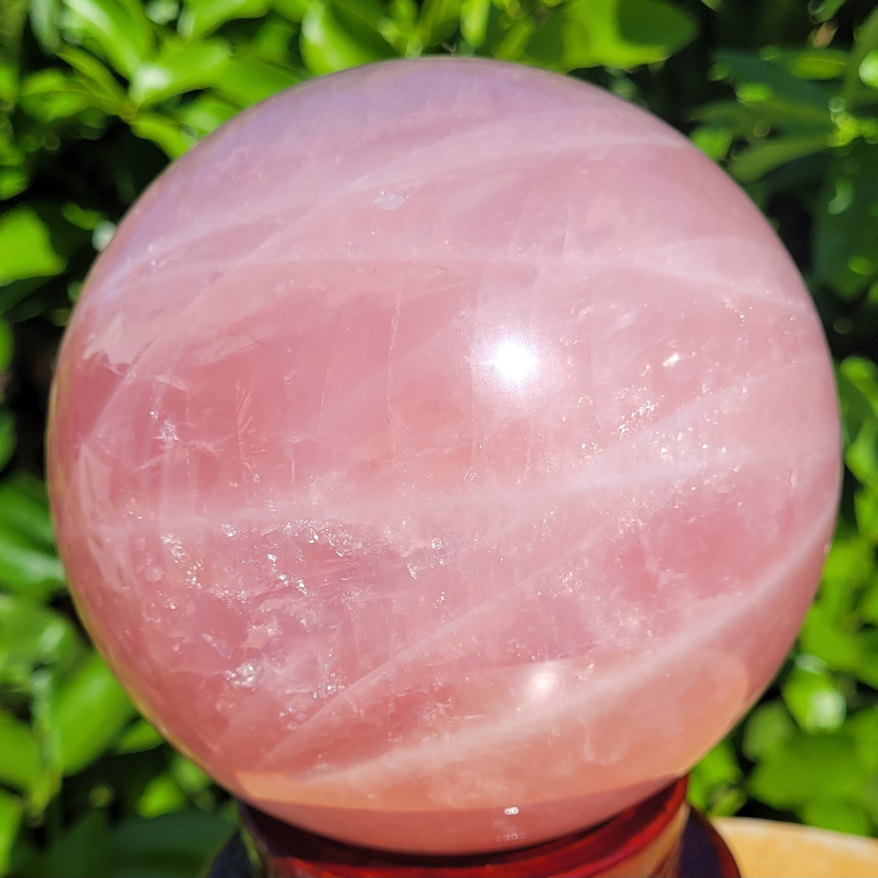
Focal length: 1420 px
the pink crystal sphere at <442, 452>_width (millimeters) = 140
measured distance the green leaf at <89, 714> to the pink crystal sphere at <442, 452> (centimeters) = 22
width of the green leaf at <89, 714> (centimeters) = 2
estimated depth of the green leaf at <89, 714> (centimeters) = 42
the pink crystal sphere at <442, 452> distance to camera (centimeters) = 24
